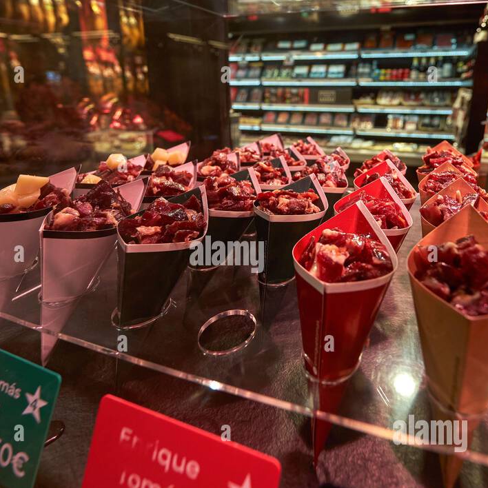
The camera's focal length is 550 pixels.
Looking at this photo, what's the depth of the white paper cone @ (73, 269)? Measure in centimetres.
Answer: 41.5
